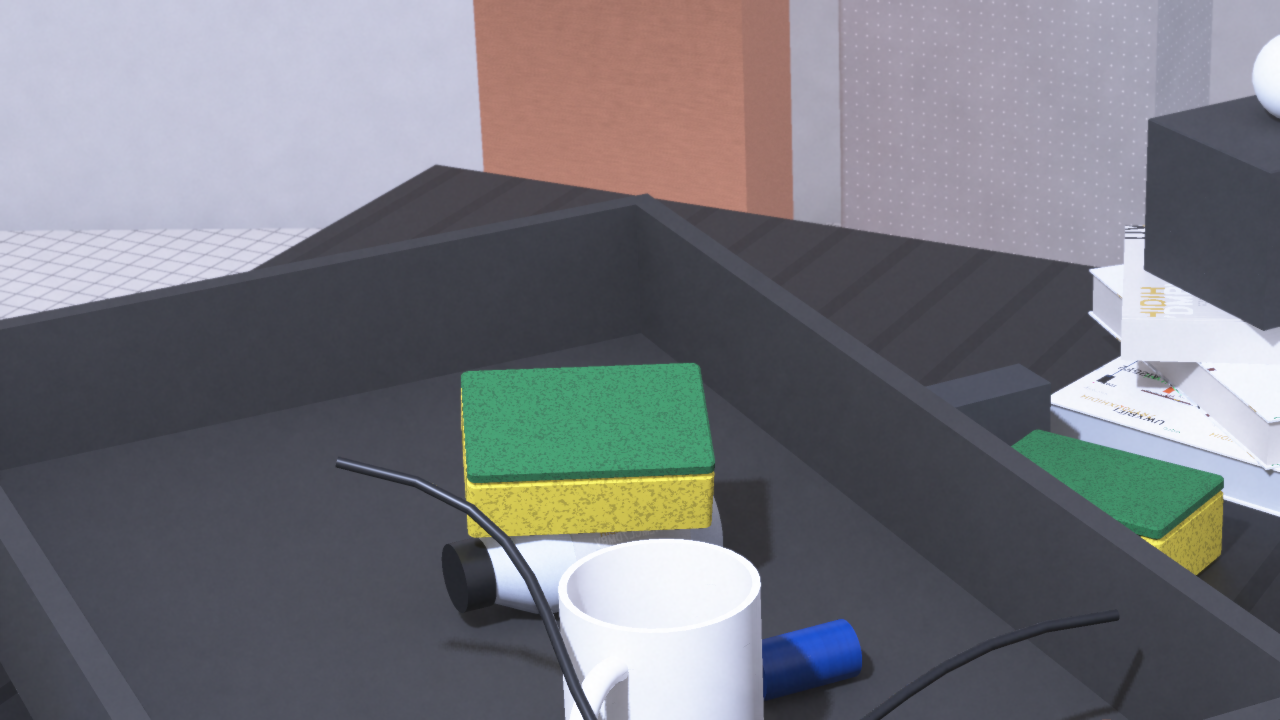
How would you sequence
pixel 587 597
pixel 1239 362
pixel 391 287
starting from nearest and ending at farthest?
pixel 587 597, pixel 1239 362, pixel 391 287

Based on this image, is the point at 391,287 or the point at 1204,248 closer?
the point at 1204,248

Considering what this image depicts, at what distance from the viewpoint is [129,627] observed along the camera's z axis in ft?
4.25

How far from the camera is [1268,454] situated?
53.17 inches

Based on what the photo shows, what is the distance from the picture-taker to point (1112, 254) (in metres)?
2.79

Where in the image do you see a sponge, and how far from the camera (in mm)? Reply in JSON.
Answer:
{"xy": [587, 449], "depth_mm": 1249}

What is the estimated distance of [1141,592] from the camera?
3.817ft

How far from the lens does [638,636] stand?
109.6 cm

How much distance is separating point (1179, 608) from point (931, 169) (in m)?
1.74

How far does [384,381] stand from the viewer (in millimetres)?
1523

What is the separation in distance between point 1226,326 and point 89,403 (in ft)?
1.79

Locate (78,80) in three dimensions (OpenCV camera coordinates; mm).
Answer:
(-698, -347, 3730)

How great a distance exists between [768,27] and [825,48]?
1144 millimetres

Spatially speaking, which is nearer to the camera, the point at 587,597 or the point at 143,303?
the point at 587,597

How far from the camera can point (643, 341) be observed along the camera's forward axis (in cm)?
156.7

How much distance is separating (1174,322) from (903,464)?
0.16 m

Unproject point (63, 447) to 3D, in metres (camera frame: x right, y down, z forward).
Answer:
(-0.280, 0.043, 1.460)

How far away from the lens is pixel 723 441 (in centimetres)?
144.9
